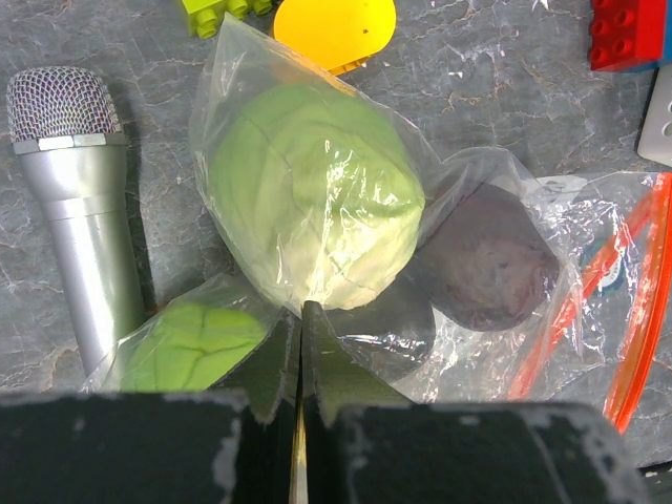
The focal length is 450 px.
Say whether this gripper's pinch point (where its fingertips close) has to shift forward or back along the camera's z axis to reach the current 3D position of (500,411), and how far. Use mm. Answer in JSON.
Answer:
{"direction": "back", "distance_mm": 115}

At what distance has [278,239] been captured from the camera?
0.150m

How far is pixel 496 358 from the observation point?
0.274 metres

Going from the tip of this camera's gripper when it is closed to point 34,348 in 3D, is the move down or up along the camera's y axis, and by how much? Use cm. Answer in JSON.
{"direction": "down", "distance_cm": 3.1}

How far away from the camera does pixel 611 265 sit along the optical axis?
23.9cm

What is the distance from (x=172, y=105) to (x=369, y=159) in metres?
0.130

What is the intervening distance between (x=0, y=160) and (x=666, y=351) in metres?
0.451

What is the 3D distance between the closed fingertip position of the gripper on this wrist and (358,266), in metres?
0.024

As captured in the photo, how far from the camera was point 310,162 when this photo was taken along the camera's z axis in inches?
5.91

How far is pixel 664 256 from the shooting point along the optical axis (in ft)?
0.761

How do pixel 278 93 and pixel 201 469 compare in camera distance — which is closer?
pixel 201 469

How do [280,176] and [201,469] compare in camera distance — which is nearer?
[201,469]

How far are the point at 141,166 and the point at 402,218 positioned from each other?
5.83 inches

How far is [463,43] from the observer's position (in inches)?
10.77

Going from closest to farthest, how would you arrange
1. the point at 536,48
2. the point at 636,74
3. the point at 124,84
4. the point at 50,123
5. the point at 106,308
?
the point at 50,123 < the point at 106,308 < the point at 124,84 < the point at 536,48 < the point at 636,74

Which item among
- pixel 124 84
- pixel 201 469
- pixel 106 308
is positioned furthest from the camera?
pixel 124 84

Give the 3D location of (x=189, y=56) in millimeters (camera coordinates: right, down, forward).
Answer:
(-76, -102, 231)

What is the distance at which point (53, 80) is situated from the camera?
7.10 inches

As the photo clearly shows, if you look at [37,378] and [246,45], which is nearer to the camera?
[246,45]

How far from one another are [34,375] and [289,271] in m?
0.174

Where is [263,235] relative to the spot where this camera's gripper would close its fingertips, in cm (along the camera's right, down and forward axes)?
(-1.4, -2.5, 0.3)

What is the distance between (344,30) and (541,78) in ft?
0.470

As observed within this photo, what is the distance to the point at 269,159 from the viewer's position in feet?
0.508

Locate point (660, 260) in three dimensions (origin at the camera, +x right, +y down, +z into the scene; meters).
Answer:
(0.160, 0.004, 0.232)

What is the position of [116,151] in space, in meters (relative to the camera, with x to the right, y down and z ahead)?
(-0.097, -0.044, 0.194)

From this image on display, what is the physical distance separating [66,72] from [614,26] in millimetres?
303

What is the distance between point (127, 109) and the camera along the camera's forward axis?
0.741ft
